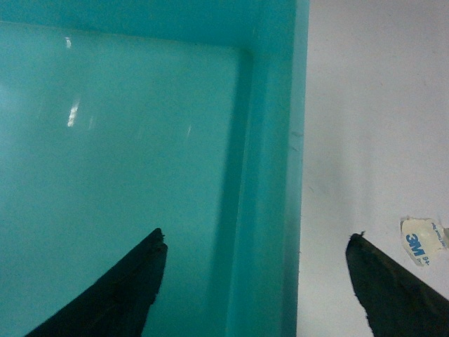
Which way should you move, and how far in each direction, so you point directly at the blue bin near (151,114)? Adjust 6.1 cm to the left and 1.2 cm up.
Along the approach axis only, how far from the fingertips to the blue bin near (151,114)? It's 10.0 cm.
